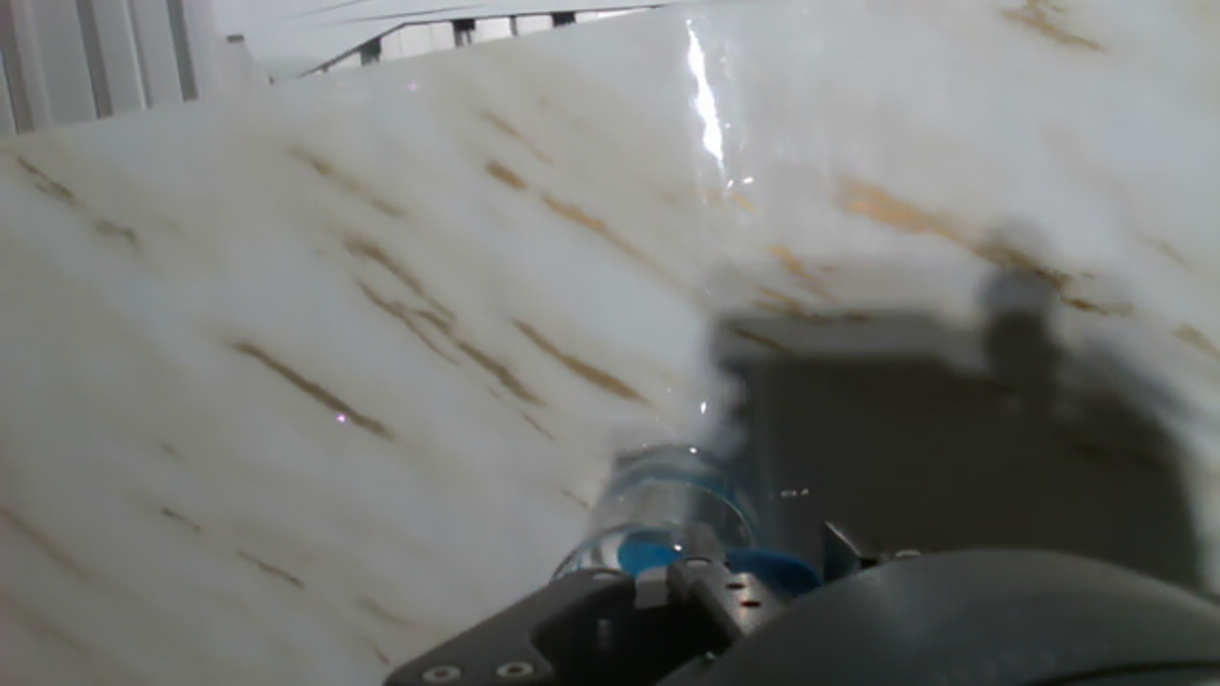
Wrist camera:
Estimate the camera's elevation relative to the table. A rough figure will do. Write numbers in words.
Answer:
Thirty-nine centimetres
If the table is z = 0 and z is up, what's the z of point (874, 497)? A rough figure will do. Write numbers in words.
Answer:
Zero centimetres
